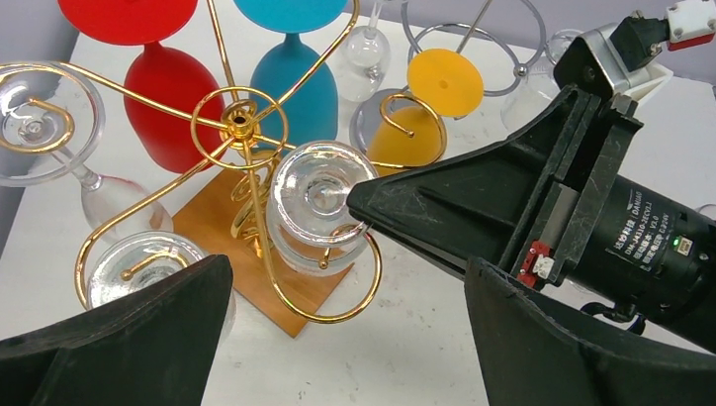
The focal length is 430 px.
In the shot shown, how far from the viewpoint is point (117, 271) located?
202 millimetres

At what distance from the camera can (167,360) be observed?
10.0 cm

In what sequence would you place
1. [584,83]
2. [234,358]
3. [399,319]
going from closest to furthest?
[584,83]
[234,358]
[399,319]

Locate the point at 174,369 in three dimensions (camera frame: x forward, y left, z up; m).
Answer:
(0.104, 0.045, -0.041)

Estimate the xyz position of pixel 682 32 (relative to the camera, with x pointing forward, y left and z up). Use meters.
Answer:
(0.200, -0.153, 0.080)

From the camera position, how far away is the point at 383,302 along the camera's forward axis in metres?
0.560

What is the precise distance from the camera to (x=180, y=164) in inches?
14.51

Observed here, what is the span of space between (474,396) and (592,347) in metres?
0.528

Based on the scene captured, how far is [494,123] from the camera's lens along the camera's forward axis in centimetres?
69.6

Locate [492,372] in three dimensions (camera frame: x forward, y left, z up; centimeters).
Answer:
(11.5, -3.7, -4.7)

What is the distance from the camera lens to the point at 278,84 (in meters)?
0.333

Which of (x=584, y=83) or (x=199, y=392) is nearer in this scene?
(x=199, y=392)

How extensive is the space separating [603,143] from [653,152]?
0.690 metres

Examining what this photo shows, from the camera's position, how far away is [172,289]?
10.7 cm

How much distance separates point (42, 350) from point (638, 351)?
0.096 metres

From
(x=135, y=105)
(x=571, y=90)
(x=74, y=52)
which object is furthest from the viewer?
(x=74, y=52)

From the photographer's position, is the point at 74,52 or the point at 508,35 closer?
the point at 74,52

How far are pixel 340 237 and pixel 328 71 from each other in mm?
196

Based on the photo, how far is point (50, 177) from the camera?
8.27 inches

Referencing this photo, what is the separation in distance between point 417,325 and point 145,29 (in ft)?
1.484

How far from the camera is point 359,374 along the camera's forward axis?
523mm

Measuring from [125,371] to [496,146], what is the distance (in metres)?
0.173
